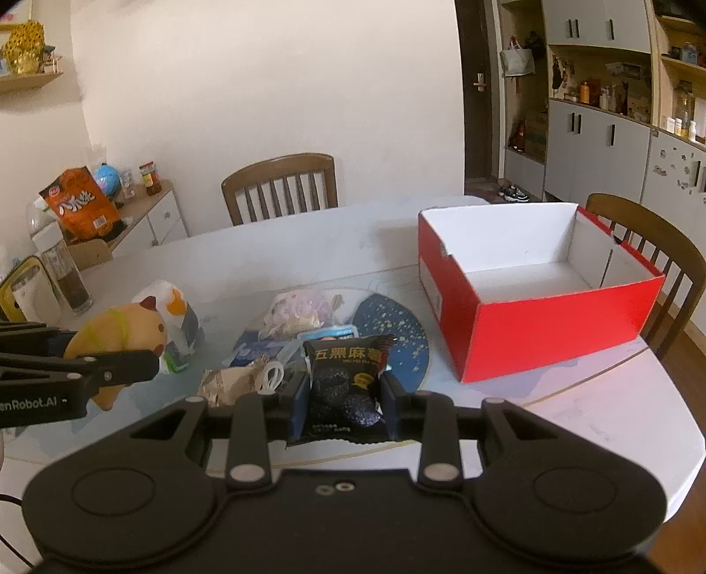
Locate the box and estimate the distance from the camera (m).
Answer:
(562,324), 0.280 m

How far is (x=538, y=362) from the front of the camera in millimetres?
318

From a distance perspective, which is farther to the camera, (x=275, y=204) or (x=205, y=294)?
(x=275, y=204)

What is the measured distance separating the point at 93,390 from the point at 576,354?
443 mm

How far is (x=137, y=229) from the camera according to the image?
899 millimetres

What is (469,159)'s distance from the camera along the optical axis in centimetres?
286.8

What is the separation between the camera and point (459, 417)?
8.9 cm

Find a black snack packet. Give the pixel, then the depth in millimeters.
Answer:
(347, 389), 139 millimeters

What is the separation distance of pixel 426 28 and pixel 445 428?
4.826 ft

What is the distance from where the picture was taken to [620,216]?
0.66 m

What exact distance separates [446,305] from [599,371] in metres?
0.21

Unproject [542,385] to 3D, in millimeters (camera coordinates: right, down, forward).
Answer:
(215, 91, 307)

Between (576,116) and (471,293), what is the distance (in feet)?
7.93

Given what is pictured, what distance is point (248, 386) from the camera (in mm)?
317

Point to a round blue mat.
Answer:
(393, 340)

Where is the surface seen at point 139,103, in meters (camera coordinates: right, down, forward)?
(-0.847, -0.813, 0.962)

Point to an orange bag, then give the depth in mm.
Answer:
[82,203], 649 mm

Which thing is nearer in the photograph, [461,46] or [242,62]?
[242,62]

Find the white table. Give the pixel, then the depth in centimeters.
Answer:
(309, 239), 63.6 centimeters

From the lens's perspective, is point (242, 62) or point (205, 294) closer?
point (205, 294)

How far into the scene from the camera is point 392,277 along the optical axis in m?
0.50

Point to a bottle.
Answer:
(62, 270)

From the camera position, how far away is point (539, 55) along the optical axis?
1873 mm
